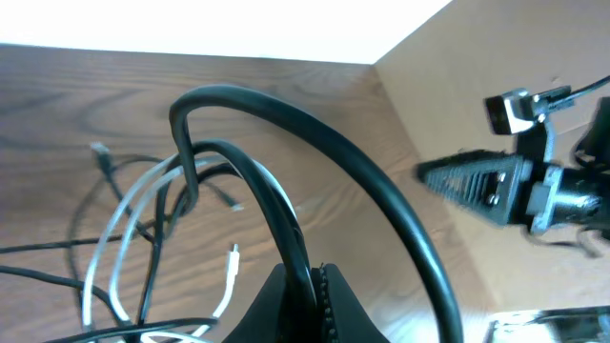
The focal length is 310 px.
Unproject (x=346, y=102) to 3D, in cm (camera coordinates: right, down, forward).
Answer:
(9.8, -17.3, 77.4)

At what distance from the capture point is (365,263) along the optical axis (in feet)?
1.948

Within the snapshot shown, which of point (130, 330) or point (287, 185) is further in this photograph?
point (287, 185)

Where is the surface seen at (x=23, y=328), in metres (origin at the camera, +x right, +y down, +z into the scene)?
(-0.252, 0.139, 0.273)

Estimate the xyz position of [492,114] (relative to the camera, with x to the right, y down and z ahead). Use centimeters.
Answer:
(18.6, -5.7, 30.9)

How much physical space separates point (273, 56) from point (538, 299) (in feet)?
2.978

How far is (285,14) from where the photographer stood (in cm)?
54.0

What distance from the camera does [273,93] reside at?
60.9 cm

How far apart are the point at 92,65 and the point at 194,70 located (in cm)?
14.5

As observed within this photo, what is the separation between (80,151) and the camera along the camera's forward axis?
35.4cm

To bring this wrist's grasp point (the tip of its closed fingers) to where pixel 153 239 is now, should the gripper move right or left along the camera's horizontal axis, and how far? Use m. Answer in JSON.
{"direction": "left", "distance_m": 0.181}

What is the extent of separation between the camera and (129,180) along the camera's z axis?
14.81 inches

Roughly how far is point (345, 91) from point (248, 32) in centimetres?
32.6

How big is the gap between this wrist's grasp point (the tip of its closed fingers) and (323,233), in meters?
0.464

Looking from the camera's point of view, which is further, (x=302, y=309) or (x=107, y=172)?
(x=107, y=172)

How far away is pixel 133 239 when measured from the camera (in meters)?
0.355

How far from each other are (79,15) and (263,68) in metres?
0.316

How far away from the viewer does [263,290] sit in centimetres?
7.5

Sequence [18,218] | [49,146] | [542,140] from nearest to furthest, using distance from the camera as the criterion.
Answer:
[542,140], [18,218], [49,146]

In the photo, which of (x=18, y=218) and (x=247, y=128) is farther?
(x=247, y=128)

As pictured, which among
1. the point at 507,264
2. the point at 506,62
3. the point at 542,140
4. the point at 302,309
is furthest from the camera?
the point at 507,264

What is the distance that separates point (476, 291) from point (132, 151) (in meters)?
0.885

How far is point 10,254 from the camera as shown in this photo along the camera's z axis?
285 mm

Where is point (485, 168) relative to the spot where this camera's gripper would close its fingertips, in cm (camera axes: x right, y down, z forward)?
(15.8, -3.7, 17.5)

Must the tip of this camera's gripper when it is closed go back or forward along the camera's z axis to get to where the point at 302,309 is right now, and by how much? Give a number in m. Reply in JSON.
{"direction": "back", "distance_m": 0.021}

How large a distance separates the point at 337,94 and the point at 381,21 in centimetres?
19.5

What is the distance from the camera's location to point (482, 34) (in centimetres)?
74.2
